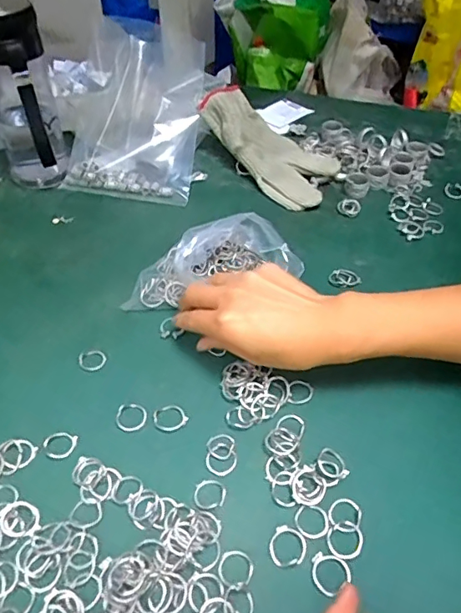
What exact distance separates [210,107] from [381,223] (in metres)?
0.244

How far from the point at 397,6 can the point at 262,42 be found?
0.423m

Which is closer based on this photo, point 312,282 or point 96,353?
point 96,353

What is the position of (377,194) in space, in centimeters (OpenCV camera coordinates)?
(17.0, -13.0, 56.9)

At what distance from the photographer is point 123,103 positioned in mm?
592

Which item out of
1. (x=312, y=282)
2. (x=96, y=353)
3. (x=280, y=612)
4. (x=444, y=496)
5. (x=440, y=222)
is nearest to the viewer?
(x=280, y=612)

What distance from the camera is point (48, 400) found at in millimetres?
387

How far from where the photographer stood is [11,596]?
0.300 metres

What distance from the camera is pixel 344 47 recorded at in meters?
1.261

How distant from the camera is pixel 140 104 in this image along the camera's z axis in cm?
60.9

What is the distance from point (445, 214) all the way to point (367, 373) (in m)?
0.244

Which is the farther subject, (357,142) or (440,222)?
(357,142)

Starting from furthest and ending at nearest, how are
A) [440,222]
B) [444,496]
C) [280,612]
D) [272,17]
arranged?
1. [272,17]
2. [440,222]
3. [444,496]
4. [280,612]

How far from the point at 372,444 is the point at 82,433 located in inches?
8.16

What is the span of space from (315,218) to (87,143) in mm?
278

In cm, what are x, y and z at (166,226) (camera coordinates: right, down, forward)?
(-6.6, -8.4, 53.0)

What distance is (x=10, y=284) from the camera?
47.5cm

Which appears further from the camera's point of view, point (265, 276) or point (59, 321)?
point (59, 321)

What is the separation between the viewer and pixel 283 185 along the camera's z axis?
1.835 ft

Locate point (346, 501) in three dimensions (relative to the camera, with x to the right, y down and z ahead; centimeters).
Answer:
(7.6, 12.7, 33.1)

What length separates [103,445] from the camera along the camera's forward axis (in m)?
0.361

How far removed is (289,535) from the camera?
0.318 meters

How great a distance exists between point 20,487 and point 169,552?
0.361 ft
